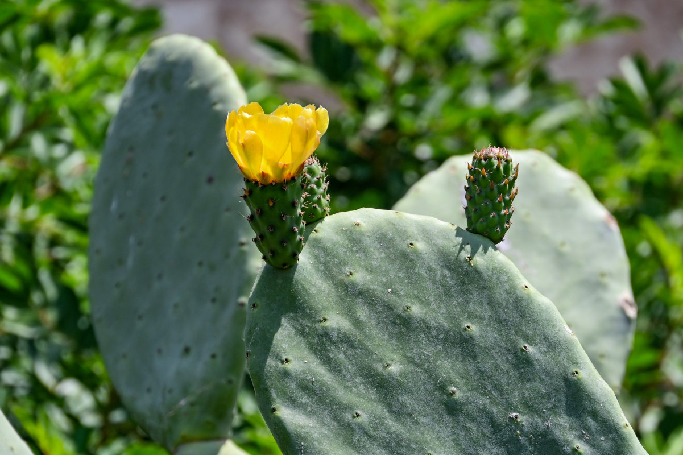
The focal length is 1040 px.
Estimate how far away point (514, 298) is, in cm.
75.0
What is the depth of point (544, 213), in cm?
100.6
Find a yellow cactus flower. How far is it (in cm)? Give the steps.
Location: (274, 139)
Edge pixels: (231, 150), (326, 125)
Span in the image = sqrt((326 - 231)^2 + (150 - 125)^2) = 98 px
Actual span: about 6.5 cm
Depth = focal length * actual span / span in the image = 1040 * 6.5 / 98 = 69.0 cm
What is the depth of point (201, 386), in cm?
90.7
